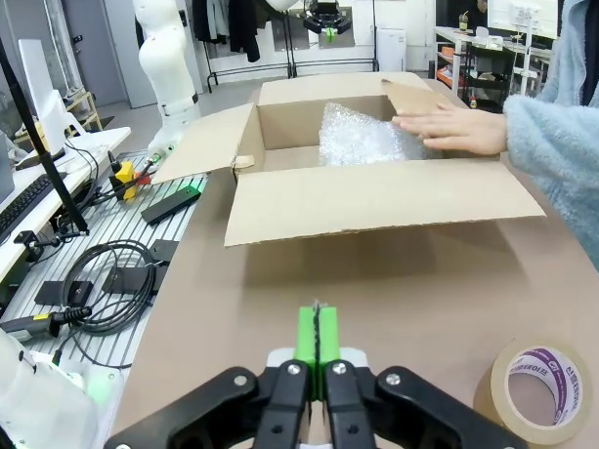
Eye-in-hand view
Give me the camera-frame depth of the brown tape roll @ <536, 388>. About 10.3 inches
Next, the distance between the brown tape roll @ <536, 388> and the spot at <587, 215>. About 15.6 inches
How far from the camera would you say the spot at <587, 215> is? About 18.6 inches
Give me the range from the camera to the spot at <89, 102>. About 122.7 inches
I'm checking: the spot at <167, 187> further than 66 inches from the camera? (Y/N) N
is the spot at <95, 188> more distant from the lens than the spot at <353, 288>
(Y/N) Y
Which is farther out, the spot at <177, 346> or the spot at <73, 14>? The spot at <73, 14>
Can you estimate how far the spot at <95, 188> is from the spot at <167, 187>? About 8.2 inches
